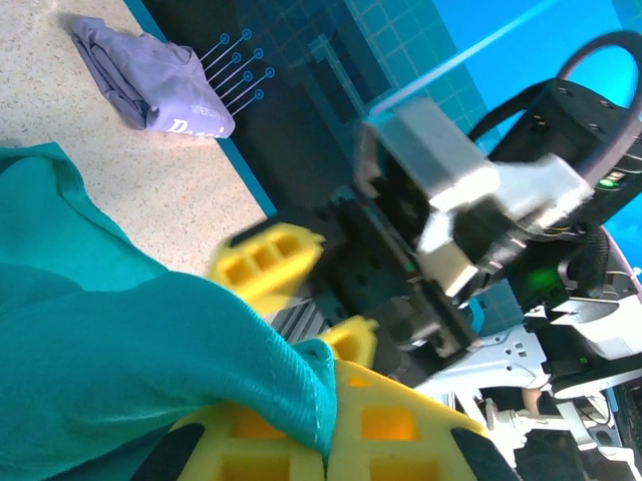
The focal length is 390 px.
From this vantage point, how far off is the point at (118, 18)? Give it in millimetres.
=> ~601 mm
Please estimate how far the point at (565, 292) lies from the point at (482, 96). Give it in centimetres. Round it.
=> ~46 cm
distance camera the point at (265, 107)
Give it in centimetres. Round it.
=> ~70 cm
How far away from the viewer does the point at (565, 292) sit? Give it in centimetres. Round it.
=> ~23 cm
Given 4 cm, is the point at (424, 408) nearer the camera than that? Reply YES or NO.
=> NO
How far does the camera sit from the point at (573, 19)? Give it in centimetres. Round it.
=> ~54 cm
